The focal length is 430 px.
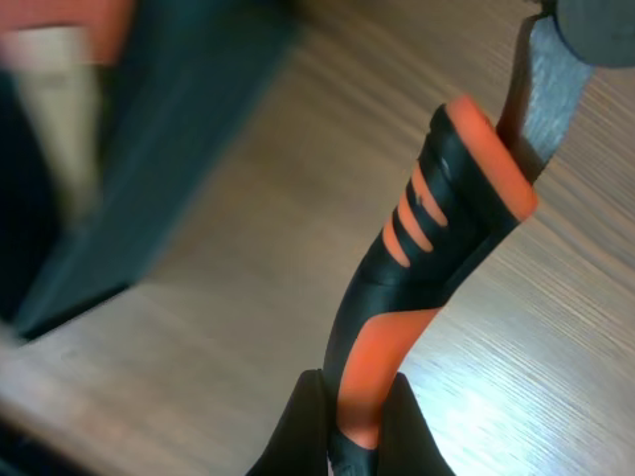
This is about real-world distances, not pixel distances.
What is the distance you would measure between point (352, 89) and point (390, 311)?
18.1cm

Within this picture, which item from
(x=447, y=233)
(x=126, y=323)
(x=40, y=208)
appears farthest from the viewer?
(x=126, y=323)

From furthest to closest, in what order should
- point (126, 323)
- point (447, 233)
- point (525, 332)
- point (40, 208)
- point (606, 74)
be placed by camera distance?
1. point (126, 323)
2. point (40, 208)
3. point (525, 332)
4. point (606, 74)
5. point (447, 233)

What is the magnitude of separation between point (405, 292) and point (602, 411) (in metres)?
0.245

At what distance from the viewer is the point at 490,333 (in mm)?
238

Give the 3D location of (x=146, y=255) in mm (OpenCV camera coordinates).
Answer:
(-100, 11, 262)

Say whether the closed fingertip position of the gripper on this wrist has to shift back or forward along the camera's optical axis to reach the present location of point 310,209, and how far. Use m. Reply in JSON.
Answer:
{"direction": "forward", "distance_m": 0.149}

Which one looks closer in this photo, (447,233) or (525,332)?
(447,233)

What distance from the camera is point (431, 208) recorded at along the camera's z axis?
0.060 meters

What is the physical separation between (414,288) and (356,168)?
17.4 centimetres

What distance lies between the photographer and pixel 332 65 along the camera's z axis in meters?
0.224

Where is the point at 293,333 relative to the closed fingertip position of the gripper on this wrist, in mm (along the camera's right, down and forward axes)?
(-22, 24, 169)

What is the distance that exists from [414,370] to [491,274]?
7.4cm

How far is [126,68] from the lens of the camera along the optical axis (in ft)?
0.735

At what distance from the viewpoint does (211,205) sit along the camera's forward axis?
256mm

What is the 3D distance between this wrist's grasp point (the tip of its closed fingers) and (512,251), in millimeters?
166

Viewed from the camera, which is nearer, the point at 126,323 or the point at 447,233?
the point at 447,233

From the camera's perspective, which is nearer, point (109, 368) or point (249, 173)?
point (249, 173)

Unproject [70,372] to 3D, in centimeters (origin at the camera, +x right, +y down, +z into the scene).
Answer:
(-16.7, 9.2, 30.6)

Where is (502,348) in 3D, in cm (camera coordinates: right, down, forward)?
(10.7, 6.4, 23.9)

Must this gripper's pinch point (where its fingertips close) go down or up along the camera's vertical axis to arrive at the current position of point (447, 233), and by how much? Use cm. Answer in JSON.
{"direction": "up", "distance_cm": 3.5}

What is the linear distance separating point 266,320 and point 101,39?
0.569 ft

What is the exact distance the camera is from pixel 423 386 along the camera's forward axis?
25.4cm

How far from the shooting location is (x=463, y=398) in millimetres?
250

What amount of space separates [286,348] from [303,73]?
160mm

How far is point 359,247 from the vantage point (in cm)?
24.3

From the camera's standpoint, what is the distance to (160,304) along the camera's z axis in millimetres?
279
